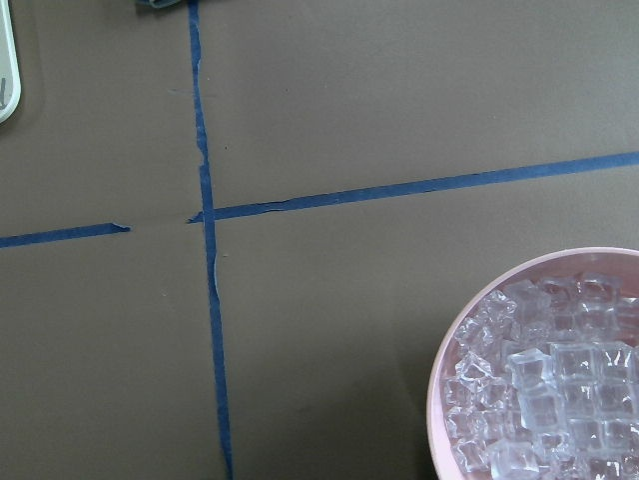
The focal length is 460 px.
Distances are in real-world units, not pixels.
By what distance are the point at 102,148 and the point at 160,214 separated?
0.086 m

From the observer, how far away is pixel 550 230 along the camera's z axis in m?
0.371

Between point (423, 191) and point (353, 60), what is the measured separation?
0.131 m

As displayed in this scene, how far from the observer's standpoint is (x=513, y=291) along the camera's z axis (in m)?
0.320

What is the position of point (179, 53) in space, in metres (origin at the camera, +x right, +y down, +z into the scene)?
(-0.131, -0.171, 0.427)

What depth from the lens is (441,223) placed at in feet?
1.255

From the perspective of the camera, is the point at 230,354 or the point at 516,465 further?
the point at 230,354

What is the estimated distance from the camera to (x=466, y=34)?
39.3cm

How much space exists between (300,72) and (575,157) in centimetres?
24.2

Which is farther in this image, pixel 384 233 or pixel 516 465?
pixel 384 233

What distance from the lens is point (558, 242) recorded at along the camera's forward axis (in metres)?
0.369

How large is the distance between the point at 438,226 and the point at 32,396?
0.393 meters

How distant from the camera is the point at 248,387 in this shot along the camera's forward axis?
39.3cm

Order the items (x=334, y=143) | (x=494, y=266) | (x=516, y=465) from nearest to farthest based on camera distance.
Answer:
(x=516, y=465) → (x=494, y=266) → (x=334, y=143)

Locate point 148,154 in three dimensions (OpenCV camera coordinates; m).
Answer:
(-0.158, -0.077, 0.422)

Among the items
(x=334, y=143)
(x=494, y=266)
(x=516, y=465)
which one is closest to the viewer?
(x=516, y=465)

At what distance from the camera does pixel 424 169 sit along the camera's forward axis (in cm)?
38.8

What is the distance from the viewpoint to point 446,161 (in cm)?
38.6

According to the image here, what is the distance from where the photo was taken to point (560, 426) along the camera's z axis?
12.14 inches

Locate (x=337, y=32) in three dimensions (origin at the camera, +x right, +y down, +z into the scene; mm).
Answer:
(15, -182, 408)

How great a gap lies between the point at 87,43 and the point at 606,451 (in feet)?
1.781

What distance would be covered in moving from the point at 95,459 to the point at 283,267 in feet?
0.779

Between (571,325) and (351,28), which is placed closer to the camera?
(571,325)
